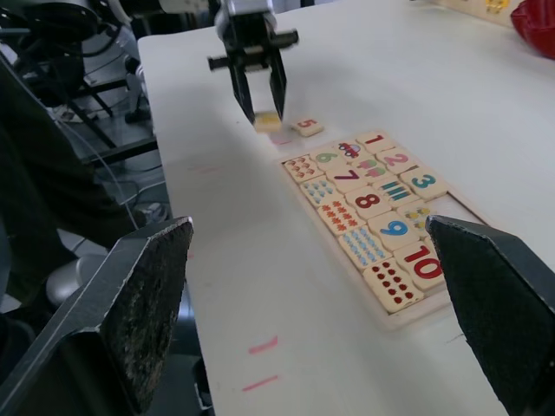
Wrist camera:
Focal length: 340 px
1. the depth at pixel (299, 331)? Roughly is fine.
22 cm, roughly.
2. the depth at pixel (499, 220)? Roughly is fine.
26 cm, roughly.
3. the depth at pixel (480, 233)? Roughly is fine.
8 cm, roughly.
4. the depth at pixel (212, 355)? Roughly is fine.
21 cm, roughly.
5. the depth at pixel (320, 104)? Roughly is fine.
43 cm, roughly.
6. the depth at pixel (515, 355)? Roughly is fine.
7 cm, roughly.
